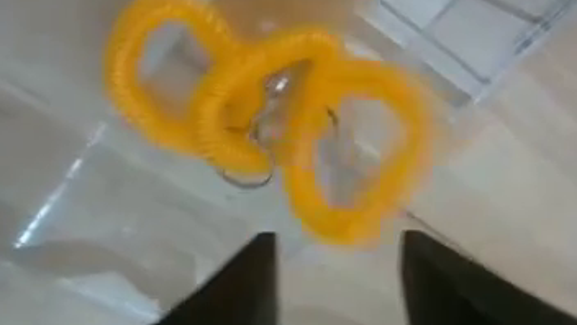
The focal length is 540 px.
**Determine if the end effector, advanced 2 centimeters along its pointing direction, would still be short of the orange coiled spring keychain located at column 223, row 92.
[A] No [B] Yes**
B

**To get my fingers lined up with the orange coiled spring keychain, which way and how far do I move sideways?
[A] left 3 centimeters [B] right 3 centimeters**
A

